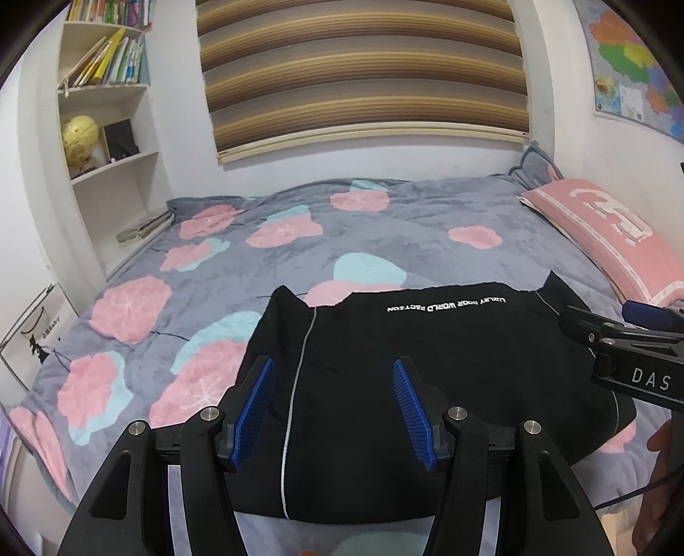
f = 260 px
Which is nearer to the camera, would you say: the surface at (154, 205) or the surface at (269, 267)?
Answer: surface at (269, 267)
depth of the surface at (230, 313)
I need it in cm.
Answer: 50.0
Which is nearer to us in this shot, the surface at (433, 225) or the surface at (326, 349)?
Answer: surface at (326, 349)
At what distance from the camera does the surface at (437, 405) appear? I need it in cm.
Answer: 7.9
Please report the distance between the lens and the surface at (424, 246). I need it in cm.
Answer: 62.8
